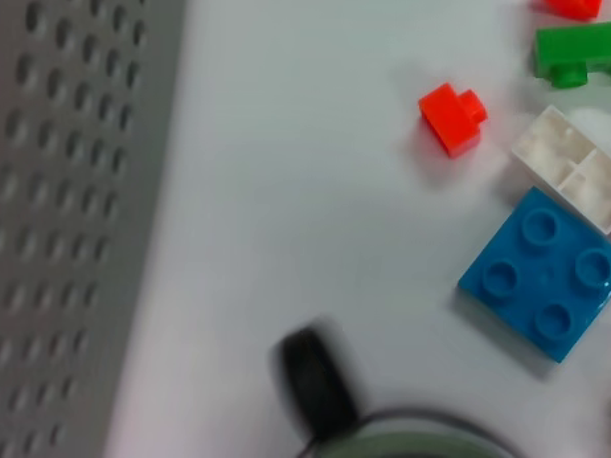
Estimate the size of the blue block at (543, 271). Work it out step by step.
Real size ≈ 3.0 cm
Edges: (496, 234), (597, 313)
Size in the image = √((597 − 496)² + (313 − 234)²) = 128 px
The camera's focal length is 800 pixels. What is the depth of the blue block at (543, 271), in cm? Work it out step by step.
Depth = focal length × real size ÷ size in the image = 800 × 3.0 ÷ 128 = 18.8 cm
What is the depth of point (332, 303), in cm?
21.3
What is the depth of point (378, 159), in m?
0.218
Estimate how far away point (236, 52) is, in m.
0.228
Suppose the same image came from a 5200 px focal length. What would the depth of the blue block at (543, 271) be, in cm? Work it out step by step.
Depth = focal length × real size ÷ size in the image = 5200 × 3.0 ÷ 128 = 121.9 cm
